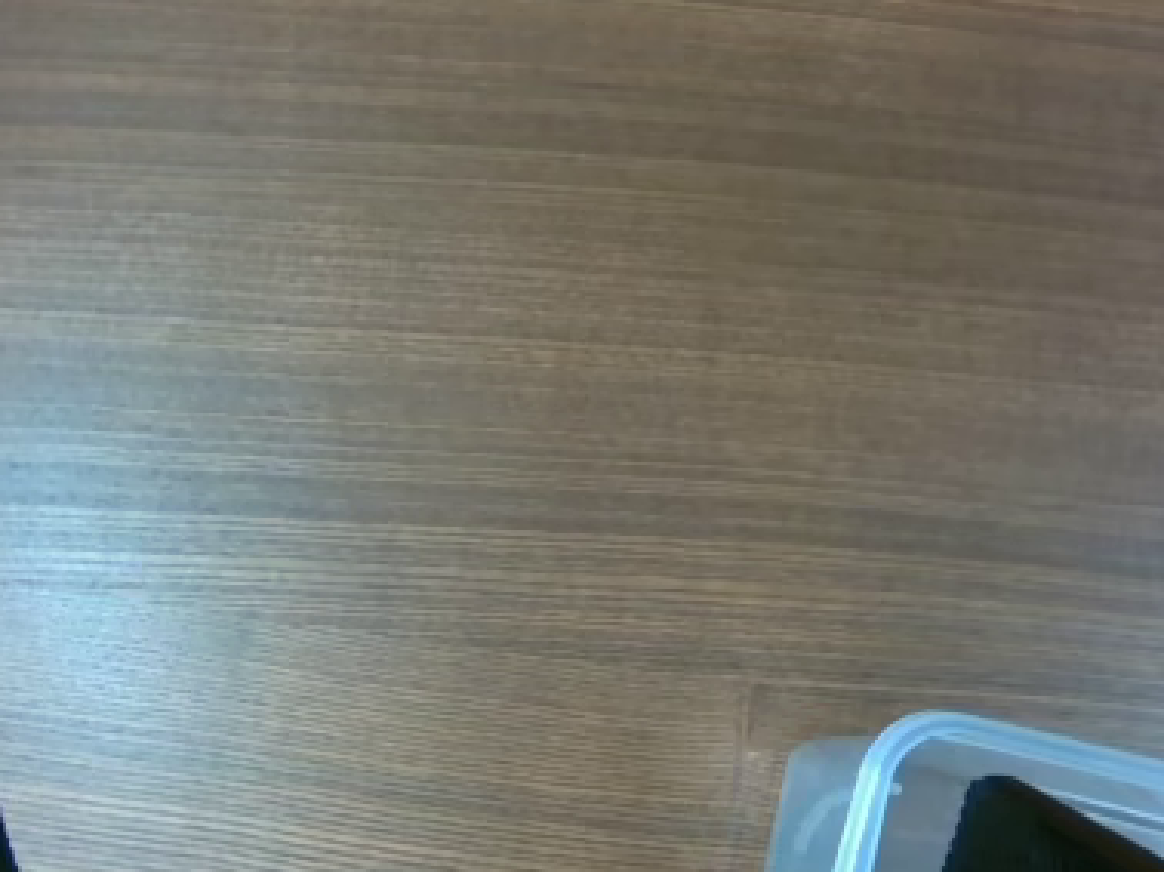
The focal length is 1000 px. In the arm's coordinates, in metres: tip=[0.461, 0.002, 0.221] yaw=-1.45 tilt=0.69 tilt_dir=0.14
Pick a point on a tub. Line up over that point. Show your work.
Tub: pixel (854, 836)
Spot straight below the gripper: (493, 744)
Offset right in the picture ≈ 0.082 m
Offset up in the picture ≈ -0.017 m
Picture right, in the arm's axes = (cos(yaw), sin(yaw)) = (cos(-1.45), sin(-1.45)) = (0.121, -0.993)
Picture up, in the arm's axes = (-sin(yaw), cos(yaw)) = (0.993, 0.121)
Move = offset right × picture right + offset up × picture up = 0.082 × (0.121, -0.993) + (-0.017) × (0.993, 0.121) = (-0.007, -0.083) m
New position = tip + move = (0.461, 0.002) + (-0.007, -0.083) = (0.454, -0.081) m
Length of the move = √((-0.007)² + (-0.083)²) = 0.083 m
Lined up before moving (within 0.02 m)? 0.083 ≥ 0.02, so no
